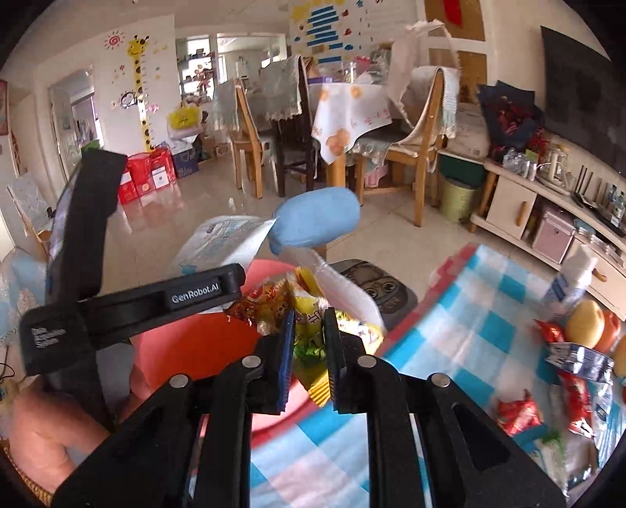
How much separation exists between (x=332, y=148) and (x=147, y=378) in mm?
1210

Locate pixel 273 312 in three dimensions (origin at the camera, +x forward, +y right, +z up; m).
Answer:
(0.128, -0.019, -0.032)

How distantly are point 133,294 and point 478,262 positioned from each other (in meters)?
0.464

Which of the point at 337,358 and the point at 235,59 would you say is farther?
the point at 235,59

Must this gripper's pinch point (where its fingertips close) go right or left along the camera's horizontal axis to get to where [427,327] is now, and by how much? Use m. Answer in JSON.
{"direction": "right", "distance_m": 0.143}

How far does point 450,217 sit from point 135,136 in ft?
11.088

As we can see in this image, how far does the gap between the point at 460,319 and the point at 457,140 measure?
1340mm

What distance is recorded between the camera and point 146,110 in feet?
6.712

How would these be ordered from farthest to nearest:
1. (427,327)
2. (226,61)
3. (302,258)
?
(226,61)
(302,258)
(427,327)

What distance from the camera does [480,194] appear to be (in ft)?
3.664

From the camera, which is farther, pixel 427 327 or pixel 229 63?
pixel 229 63

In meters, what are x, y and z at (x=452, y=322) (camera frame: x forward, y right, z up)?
(0.262, 0.186, -0.087)

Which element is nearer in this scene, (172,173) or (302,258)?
(302,258)

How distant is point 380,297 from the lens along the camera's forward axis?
558 millimetres

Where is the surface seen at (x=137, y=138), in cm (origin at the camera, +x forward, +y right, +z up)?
(213.9, -213.2, 145.0)

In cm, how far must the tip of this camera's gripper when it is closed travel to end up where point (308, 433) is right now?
13.4

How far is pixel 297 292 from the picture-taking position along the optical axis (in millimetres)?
127

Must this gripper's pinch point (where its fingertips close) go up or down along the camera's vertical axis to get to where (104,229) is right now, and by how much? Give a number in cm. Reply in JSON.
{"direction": "up", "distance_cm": 5.0}

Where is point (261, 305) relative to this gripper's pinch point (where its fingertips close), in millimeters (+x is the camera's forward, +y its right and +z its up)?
(4, -28, 8)

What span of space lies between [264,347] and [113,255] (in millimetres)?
1858

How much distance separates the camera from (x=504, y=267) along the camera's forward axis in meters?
0.334

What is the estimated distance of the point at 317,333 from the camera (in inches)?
4.72

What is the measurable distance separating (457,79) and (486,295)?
54.91 inches

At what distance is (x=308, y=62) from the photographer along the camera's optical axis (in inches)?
39.06

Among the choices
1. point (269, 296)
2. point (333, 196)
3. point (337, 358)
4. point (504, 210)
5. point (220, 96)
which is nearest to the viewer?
point (337, 358)

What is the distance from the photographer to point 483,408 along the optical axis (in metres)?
0.164

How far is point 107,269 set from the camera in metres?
1.186
